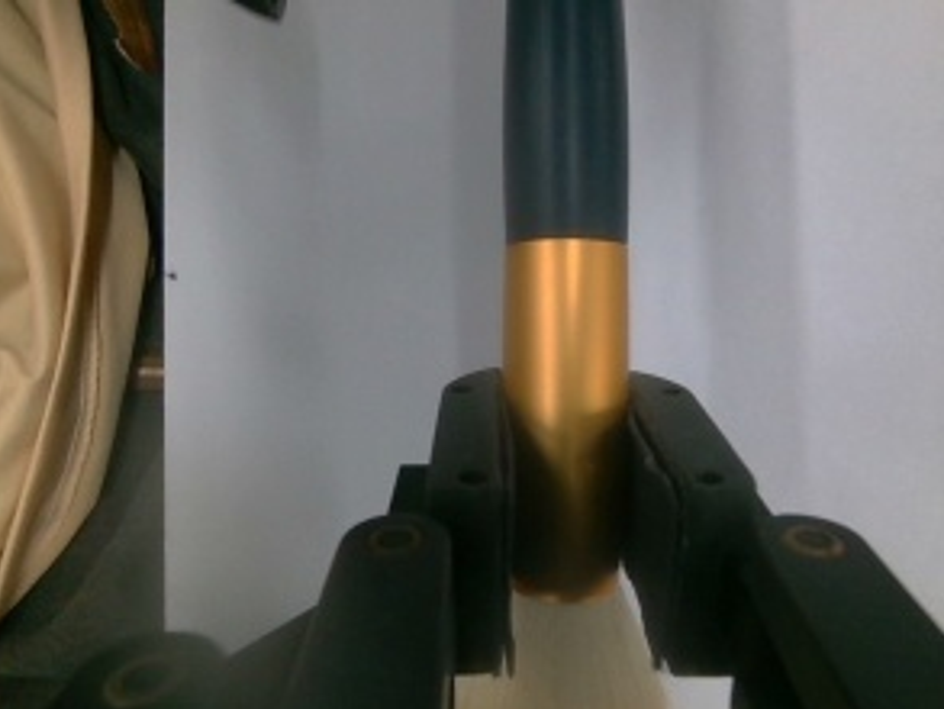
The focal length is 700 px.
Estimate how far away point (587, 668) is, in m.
0.081
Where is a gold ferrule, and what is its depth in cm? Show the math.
Location: (562, 272)
Opposite edges: (565, 240), (565, 601)
Span in the image = 601 − 240 = 361 px
Actual span ≈ 4.0 cm
Distance = focal length × actual span ÷ span in the image = 700 × 4.0 ÷ 361 = 7.8 cm
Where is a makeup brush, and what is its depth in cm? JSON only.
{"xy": [578, 630], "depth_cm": 8.0}
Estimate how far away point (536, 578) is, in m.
0.080
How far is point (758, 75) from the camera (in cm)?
15.2
